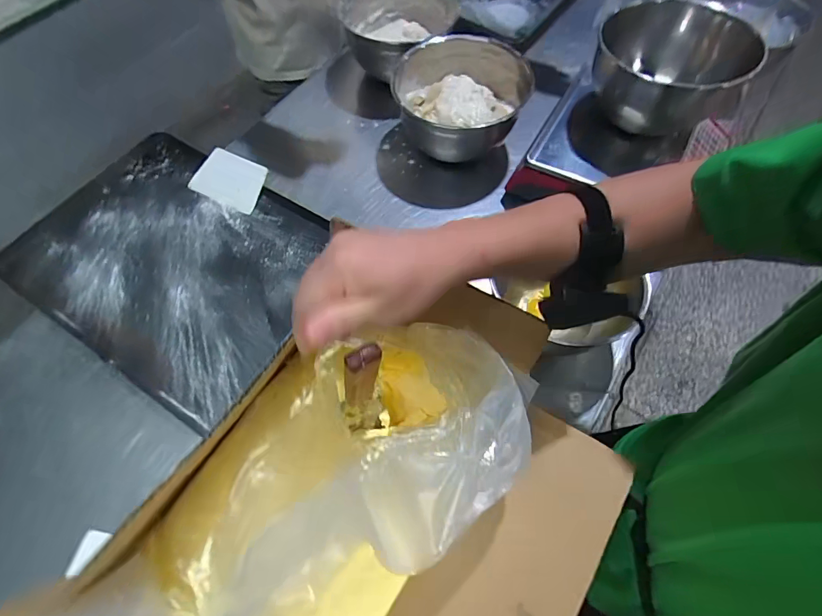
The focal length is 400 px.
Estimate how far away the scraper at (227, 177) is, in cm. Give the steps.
Edge pixels: (194, 174), (257, 200)
Physical span ~ 13.2 cm
Apparent span = sqrt((257 - 194)**2 + (200 - 174)**2) = 68 px
Distance = focal length * physical span / apparent span = 400 * 13.2 / 68 = 77.6 cm
